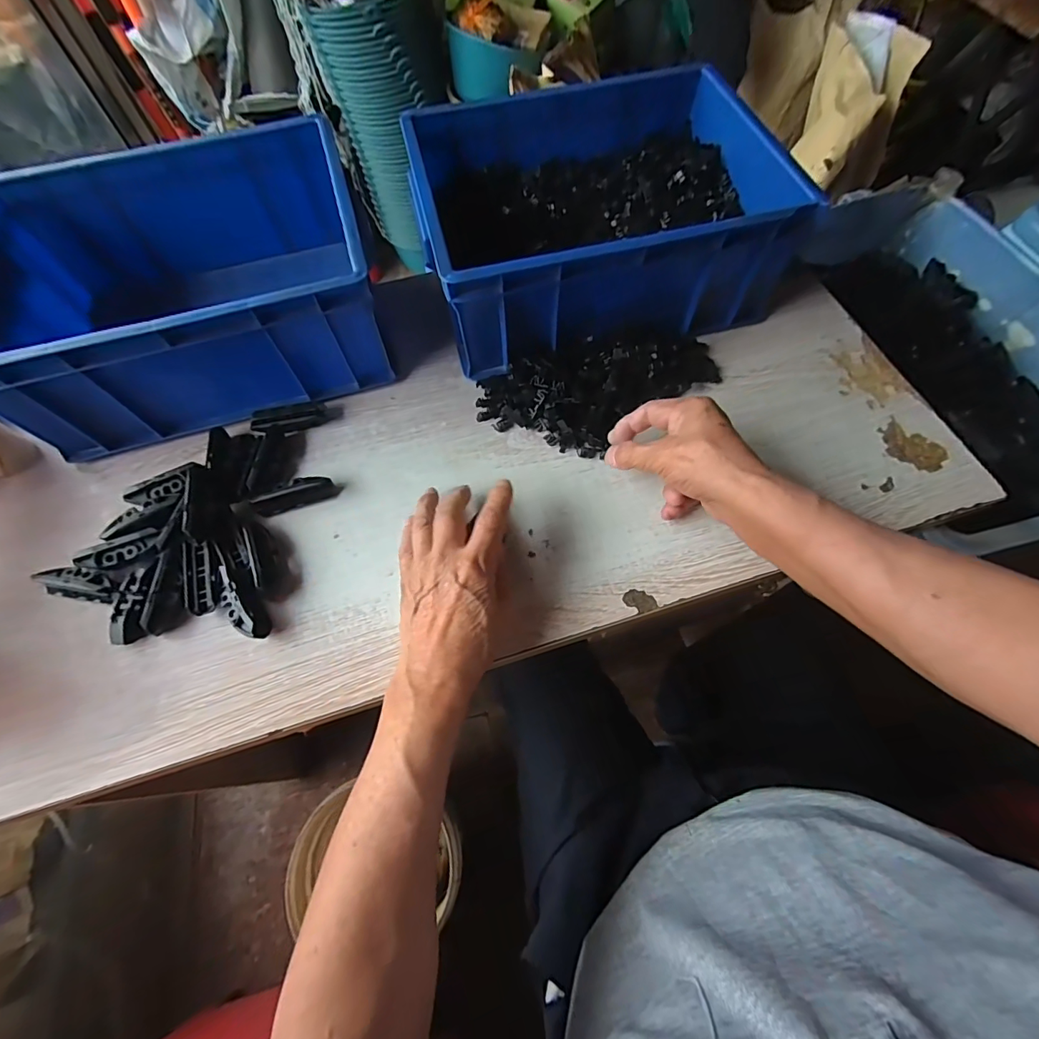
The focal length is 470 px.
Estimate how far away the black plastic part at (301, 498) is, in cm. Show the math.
Opposite edges: (253, 510), (343, 484)
Actual size ~ 8.6 cm
Size in the image = sqrt((343 - 253)**2 + (510 - 484)**2) = 94 px
Distance from the camera = focal length * actual size / size in the image = 470 * 8.6 / 94 = 43.0 cm
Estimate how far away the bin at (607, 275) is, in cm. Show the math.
Opposite edges: (428, 267), (818, 189)
Actual size ~ 42.0 cm
Size in the image = sqrt((818 - 428)**2 + (267 - 189)**2) = 398 px
Distance from the camera = focal length * actual size / size in the image = 470 * 42.0 / 398 = 49.6 cm
